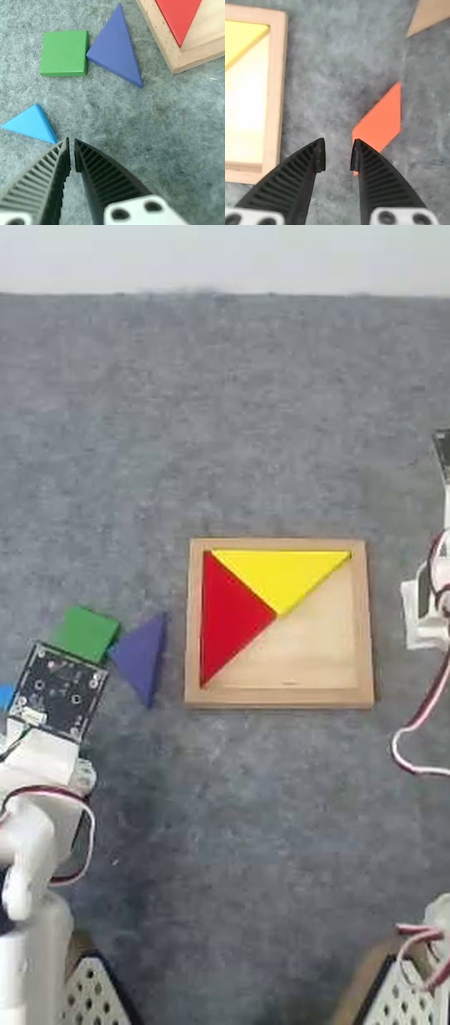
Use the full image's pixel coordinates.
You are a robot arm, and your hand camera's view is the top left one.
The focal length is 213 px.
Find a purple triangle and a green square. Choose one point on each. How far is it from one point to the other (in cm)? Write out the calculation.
Purple triangle: pixel (116, 47), depth ≈ 16.5 cm
Green square: pixel (63, 52), depth ≈ 17.1 cm
Difference in the image plane ≈ 4.2 cm
Depth difference = 17.1 - 16.5 = 0.6 cm
Distance = √(difference in the image plane² + depth difference²) = √(4.2² + 0.6²) = 4.2 cm
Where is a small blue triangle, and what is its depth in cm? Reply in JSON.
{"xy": [30, 123], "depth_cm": 16.6}
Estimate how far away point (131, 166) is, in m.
0.155
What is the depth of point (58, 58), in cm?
17.1
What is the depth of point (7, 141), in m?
0.175
